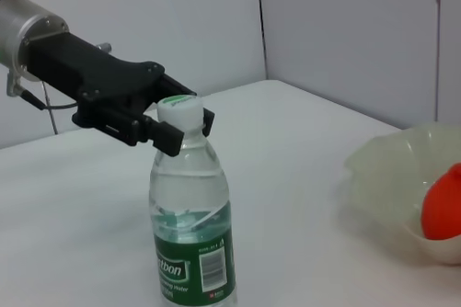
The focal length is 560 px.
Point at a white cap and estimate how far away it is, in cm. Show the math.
Position in the image: (181, 112)
Edges: (158, 115), (203, 112)
Apparent size = √((203 − 158)² + (115 − 112)²) = 45 px
True size ≈ 3.2 cm
Distance from the camera = focal length × true size / apparent size = 560 × 3.2 / 45 = 39.8 cm
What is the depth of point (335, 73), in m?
0.848
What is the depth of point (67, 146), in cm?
85.7
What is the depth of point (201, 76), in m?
1.000
